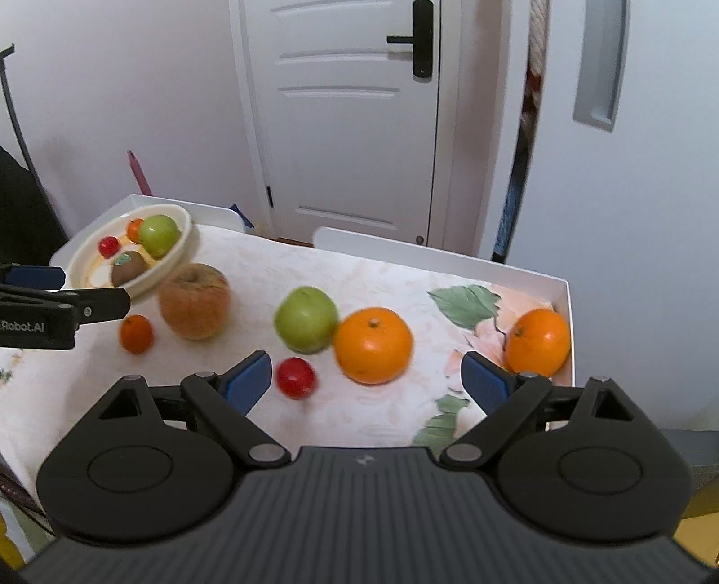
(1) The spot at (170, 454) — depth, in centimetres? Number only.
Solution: 5.1
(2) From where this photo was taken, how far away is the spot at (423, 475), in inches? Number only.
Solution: 2.0
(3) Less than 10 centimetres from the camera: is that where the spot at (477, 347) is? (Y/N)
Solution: N.
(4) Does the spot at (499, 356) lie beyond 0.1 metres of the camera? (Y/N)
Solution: Y.
